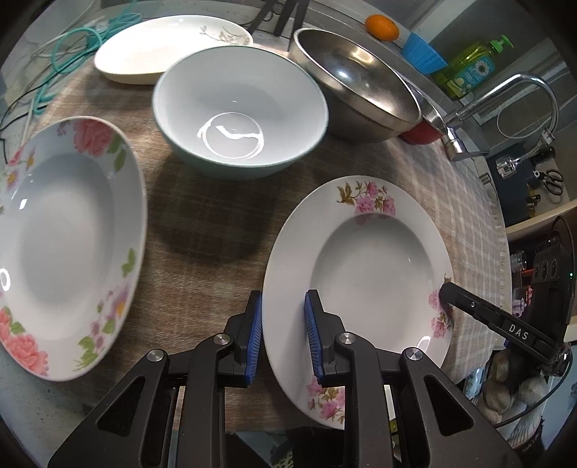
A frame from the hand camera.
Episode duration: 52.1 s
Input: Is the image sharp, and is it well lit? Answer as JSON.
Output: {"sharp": true, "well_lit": true}
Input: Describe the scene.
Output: Several dishes, some with pink floral patterns, and a metal bowl sit on a brown wood-look surface near a faucet. Black gripper fingers reach in from the bottom, and another black gripper at the right touches a flowered plate.
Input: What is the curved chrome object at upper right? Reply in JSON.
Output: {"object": "faucet"}
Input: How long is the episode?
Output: 52.1 s
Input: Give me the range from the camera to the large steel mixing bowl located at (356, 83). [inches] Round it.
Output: About 8 inches.
